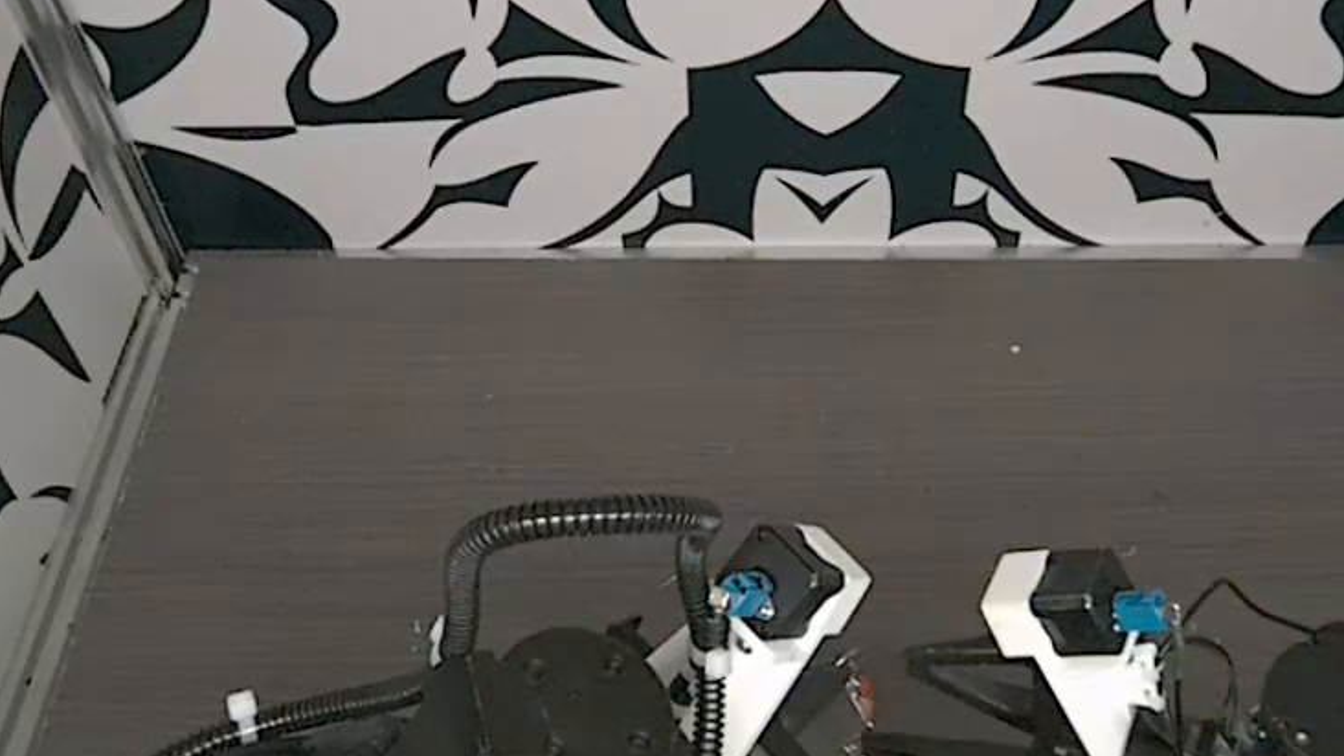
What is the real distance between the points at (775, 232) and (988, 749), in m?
0.769
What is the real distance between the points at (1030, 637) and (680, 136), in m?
0.759
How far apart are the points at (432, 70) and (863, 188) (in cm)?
37.8
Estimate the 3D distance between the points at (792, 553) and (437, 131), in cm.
81.9
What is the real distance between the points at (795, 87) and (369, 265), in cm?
41.9
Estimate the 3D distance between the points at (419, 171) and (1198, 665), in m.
0.874
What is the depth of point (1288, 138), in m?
1.186
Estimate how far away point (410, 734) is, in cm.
41.1
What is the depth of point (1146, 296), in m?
1.227
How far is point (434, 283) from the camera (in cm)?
124.2
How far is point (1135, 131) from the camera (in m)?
1.177
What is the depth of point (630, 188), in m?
1.223
